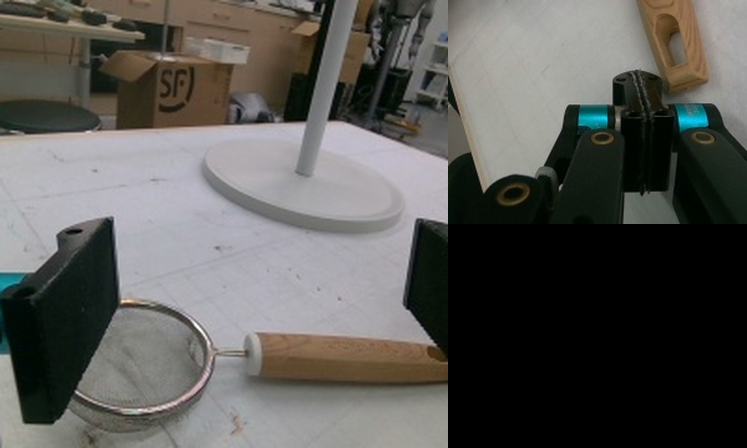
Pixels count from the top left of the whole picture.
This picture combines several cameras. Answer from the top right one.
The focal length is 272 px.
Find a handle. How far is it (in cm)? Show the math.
Position in the image: (667, 16)
Endpoints: (642, 16), (691, 3)
Apparent span = √((691 − 642)² + (16 − 3)²) = 51 px
True span ≈ 2.0 cm
Depth = focal length × true span / apparent span = 272 × 2.0 / 51 = 10.7 cm
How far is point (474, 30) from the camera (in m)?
0.208
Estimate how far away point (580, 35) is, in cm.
14.7
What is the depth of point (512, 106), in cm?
15.2
